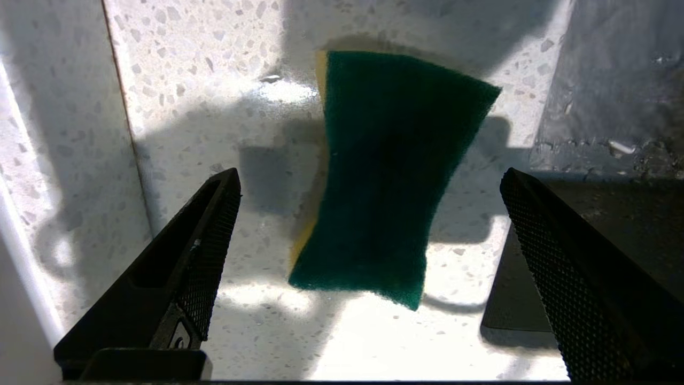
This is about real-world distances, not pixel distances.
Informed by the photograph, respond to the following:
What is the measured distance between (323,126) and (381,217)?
4.0 cm

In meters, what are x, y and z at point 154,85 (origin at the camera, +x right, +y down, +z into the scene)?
(-0.067, -0.040, 0.124)

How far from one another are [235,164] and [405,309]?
0.332 ft

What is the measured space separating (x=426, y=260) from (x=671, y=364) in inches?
3.68

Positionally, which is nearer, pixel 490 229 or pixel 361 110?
pixel 361 110

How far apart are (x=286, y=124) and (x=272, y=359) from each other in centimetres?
12.5

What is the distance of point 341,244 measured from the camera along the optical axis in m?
0.137

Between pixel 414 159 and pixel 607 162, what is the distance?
33.8cm

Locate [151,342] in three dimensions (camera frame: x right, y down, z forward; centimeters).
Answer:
(-3.5, 2.7, 6.3)

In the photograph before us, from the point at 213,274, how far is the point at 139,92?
0.250ft

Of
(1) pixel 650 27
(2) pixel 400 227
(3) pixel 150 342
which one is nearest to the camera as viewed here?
(3) pixel 150 342

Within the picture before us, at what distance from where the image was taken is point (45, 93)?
9.4 centimetres

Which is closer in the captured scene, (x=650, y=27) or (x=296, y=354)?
(x=296, y=354)

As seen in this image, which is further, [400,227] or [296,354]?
[296,354]

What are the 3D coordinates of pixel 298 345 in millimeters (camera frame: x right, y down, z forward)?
(-22, 76, 177)

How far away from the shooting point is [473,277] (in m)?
0.155

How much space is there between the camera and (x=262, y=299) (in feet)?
0.540

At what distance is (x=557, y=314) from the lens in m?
0.086

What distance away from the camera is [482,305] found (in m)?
0.162

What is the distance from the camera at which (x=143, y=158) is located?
5.37 inches

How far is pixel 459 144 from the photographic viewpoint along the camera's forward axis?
0.381 feet

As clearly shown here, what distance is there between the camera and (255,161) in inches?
5.34

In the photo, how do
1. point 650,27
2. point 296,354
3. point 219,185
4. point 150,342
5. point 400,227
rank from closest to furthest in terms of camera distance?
point 150,342, point 219,185, point 400,227, point 296,354, point 650,27
